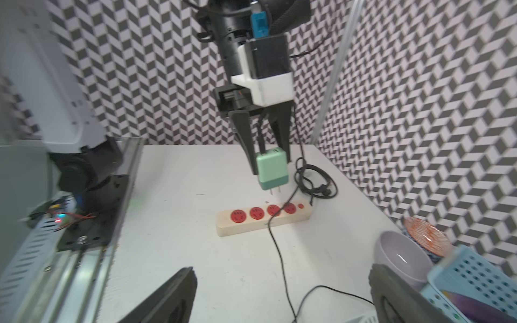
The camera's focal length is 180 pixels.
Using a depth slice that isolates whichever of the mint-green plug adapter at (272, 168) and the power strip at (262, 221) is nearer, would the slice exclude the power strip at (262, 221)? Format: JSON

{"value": "yes"}

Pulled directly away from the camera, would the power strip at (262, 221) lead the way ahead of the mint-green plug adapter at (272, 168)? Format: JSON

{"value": "yes"}

